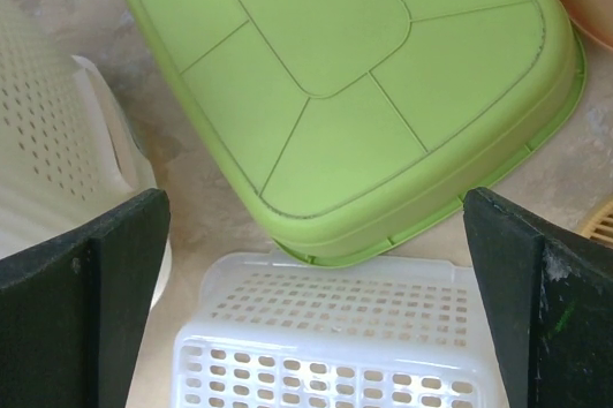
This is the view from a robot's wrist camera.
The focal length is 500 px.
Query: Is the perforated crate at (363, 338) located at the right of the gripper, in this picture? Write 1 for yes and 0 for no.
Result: 1
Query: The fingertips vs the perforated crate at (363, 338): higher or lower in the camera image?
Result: higher
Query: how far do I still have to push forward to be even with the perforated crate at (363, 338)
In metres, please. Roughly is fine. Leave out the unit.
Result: 0.01
